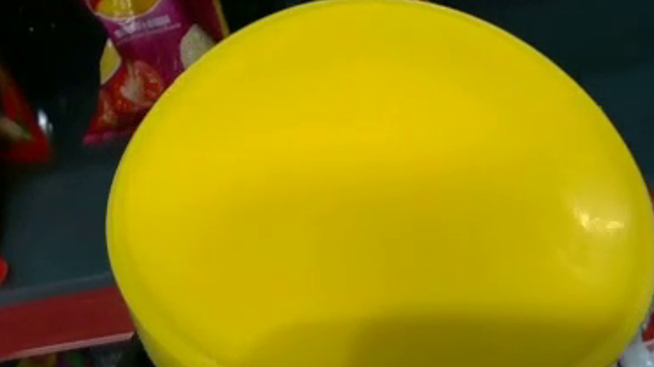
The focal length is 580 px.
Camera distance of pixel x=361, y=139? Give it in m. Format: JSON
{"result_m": 0.074}

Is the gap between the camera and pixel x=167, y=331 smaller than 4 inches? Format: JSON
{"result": true}

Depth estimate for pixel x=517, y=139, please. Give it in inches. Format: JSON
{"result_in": 2.9}

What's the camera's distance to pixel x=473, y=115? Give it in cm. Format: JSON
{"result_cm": 7.5}

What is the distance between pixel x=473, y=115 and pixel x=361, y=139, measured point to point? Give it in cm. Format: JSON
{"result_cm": 1.5}

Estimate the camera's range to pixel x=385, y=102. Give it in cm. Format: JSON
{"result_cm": 7.7}

